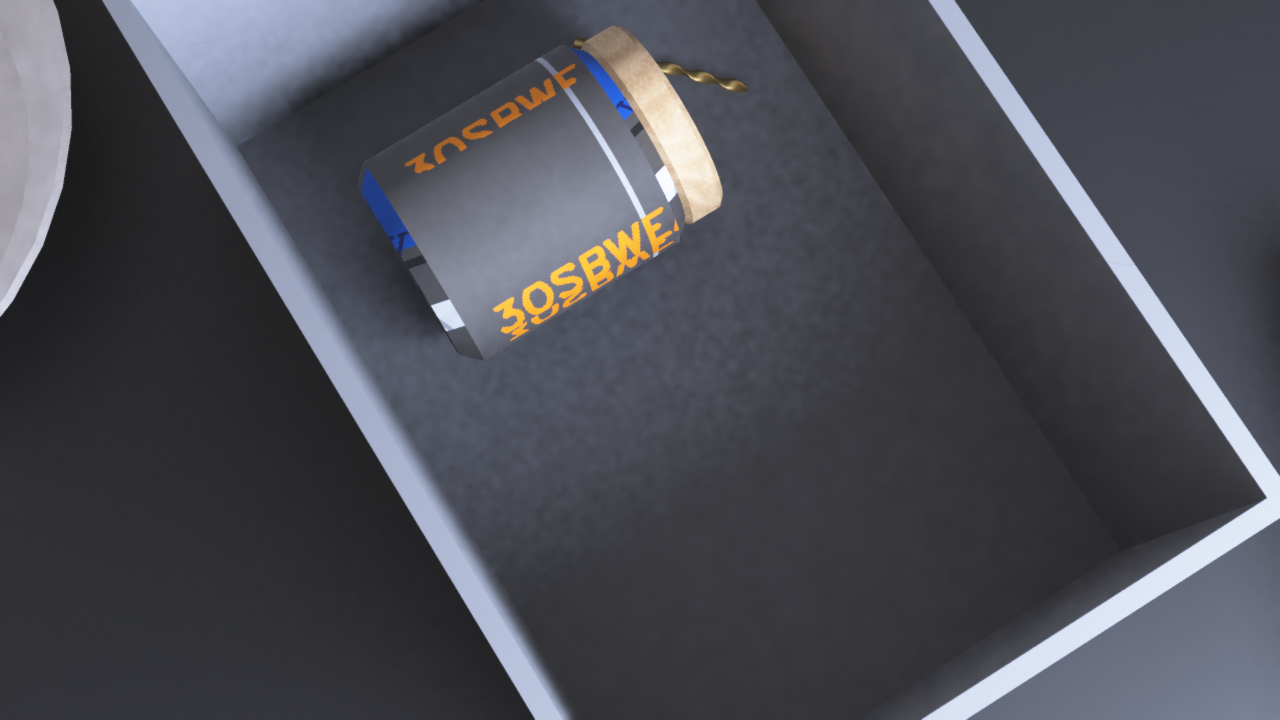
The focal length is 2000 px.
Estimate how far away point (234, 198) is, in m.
0.545
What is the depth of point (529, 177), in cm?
63.8
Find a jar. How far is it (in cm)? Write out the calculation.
Pixel: (542, 190)
Opposite edges: (407, 271), (683, 105)
Span in the image = √((683 − 407)² + (271 − 105)²) = 322 px
Actual span ≈ 10.3 cm
Depth = focal length × actual span ÷ span in the image = 2000 × 10.3 ÷ 322 = 64.0 cm
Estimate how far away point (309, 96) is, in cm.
71.7
